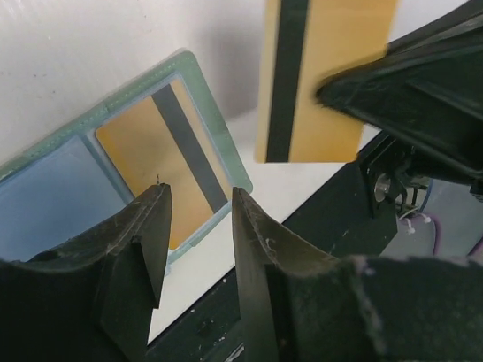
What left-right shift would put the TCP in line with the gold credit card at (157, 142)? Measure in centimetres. Left: 2.1 cm.
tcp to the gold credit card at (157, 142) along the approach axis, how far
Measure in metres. 0.041 m.
